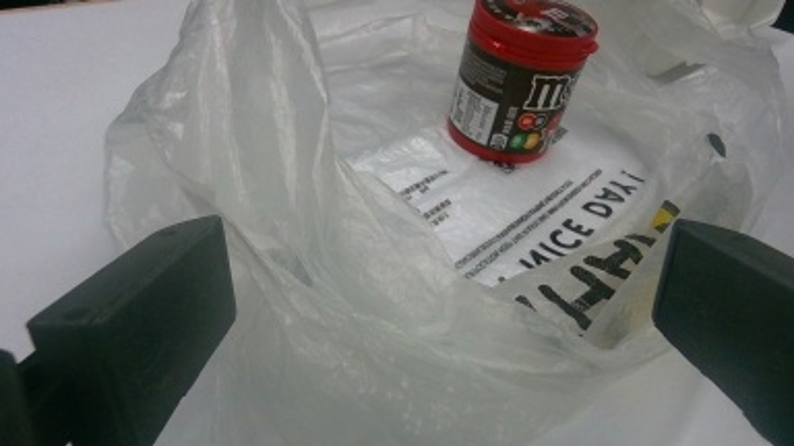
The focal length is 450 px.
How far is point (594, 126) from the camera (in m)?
0.30
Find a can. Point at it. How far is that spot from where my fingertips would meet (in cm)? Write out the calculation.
Where the fingertips would meet: at (453, 256), depth: about 11.2 cm
Can: at (520, 79), depth: about 22.6 cm
Ahead = object depth - fingertip depth = 22.6 - 11.2 = 11.4 cm
Right of the fingertips: about 4.4 cm
Down from the fingertips: about -8.7 cm
Total distance = sqrt(ahead^2 + right^2 + down^2) = sqrt(11.4^2 + 4.4^2 + (-8.7)^2) = 15.0 cm
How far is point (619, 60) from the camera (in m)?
0.29
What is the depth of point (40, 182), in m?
0.20
